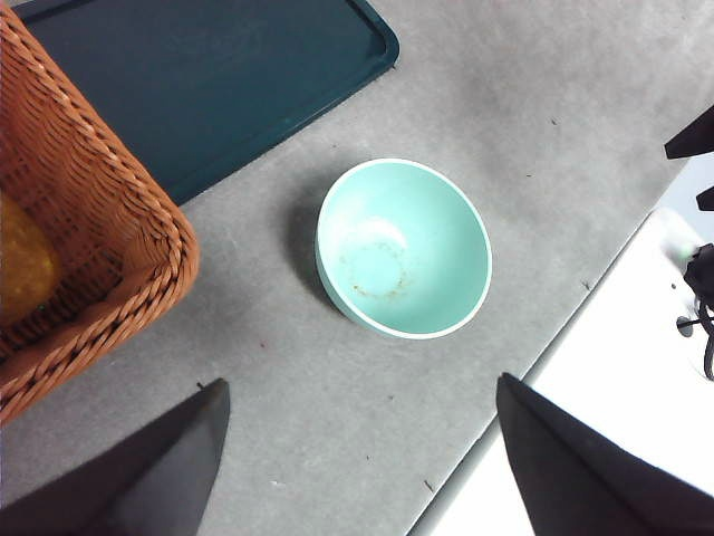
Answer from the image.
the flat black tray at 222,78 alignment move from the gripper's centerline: 104 mm to the left / 71 mm up
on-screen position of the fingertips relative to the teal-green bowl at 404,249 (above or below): below
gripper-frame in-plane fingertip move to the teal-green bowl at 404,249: 28 mm to the right / 48 mm down
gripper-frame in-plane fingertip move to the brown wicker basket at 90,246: 160 mm to the left / 20 mm down
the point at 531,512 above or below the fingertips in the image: below
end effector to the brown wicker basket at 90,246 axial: 176 mm
